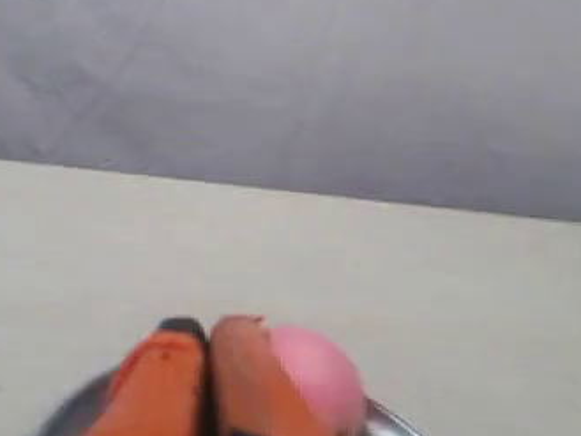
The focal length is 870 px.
**Question:** Looking at this photo, what's the depth of the peach ball (mm)? Format: JSON
**Answer:** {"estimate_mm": 477}

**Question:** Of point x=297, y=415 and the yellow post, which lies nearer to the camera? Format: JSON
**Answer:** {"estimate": null}

